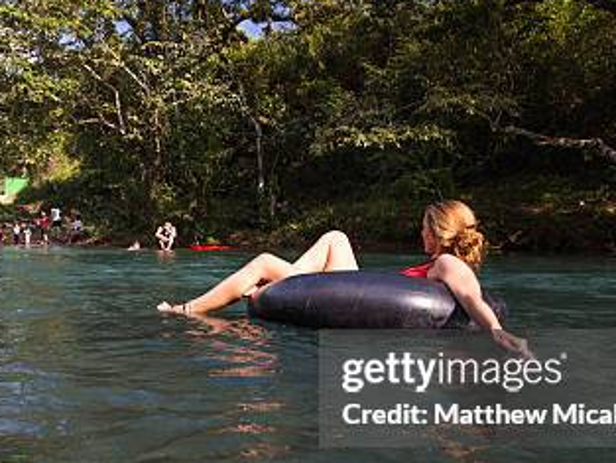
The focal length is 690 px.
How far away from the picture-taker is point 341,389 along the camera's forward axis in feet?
12.1

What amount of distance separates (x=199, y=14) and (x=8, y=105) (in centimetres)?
704

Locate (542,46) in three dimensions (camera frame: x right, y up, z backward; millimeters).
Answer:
(6216, 4982, -19892)

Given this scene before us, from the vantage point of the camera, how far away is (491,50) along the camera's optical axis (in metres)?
17.5

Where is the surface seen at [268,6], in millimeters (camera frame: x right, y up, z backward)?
(-1317, 7134, -22194)

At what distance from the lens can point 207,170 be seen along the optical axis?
24.1 meters

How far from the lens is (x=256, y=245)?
21.1 metres

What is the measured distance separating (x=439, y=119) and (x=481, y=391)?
16.0 meters

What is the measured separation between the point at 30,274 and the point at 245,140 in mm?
14017

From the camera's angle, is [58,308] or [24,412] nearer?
[24,412]

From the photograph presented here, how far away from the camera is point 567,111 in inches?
806

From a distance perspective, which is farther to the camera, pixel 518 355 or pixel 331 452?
pixel 518 355

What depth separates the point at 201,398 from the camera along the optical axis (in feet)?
10.8

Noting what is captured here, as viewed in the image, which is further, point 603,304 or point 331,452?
point 603,304

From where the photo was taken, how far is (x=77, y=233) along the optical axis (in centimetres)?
2519

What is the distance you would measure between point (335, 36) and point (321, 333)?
17.8m

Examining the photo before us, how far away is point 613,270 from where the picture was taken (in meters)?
11.8

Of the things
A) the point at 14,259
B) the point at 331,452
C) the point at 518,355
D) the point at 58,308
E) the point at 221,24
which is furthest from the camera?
the point at 221,24

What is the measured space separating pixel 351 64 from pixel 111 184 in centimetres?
1072

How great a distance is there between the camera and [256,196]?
77.0 feet

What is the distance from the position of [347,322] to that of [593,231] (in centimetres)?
1338

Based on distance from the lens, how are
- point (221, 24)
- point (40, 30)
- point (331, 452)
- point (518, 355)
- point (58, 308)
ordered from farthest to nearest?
point (221, 24), point (40, 30), point (58, 308), point (518, 355), point (331, 452)

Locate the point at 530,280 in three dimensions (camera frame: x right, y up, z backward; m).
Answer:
(3.05, -0.70, -10.11)
